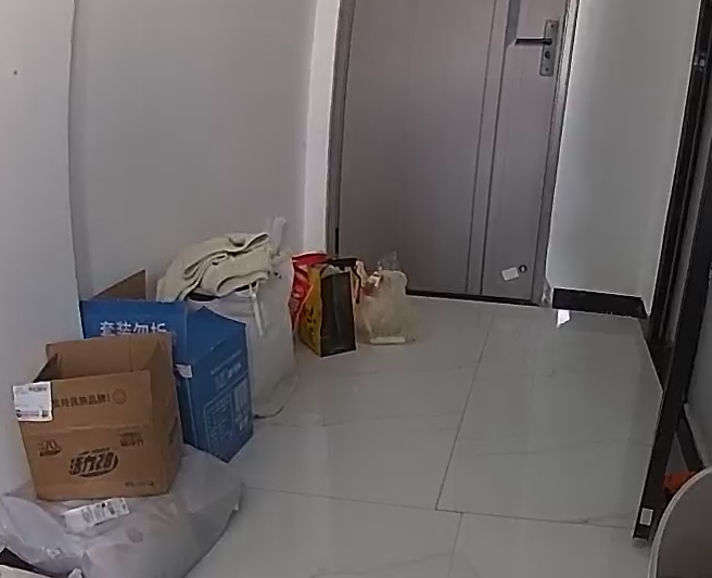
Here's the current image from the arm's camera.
From where the camera stands, is the surface at (468, 424) or the surface at (59, 429) closer?
A) the surface at (59, 429) B) the surface at (468, 424)
A
How far does the surface at (200, 529) lie from the point of view of this shot?
A) 1.71 metres B) 1.09 metres C) 0.69 metres D) 2.70 metres
B
For the surface at (363, 294) and the surface at (556, 543), which is farther from the camera?
A) the surface at (363, 294) B) the surface at (556, 543)
A
From the viewpoint of this shot, is the surface at (488, 465) under 2.4 metres away?
A) No B) Yes
B
Guess how far the surface at (308, 284) is from the lens.
A) 1.97 metres B) 1.09 metres
A
